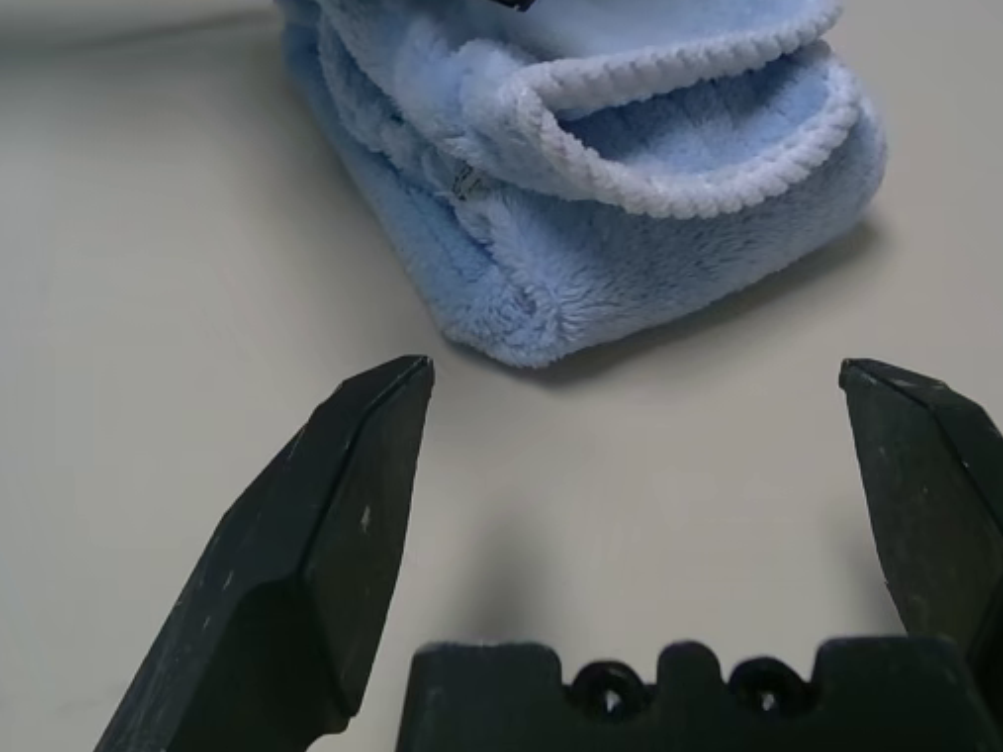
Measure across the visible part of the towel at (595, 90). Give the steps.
Actual span ≈ 13.7 cm
Opposite edges: (353, 178), (837, 4)
Apparent span = √((837 − 353)² + (178 − 4)²) = 514 px
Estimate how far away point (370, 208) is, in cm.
23.1
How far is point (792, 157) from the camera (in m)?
0.180
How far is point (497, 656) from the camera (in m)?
0.065
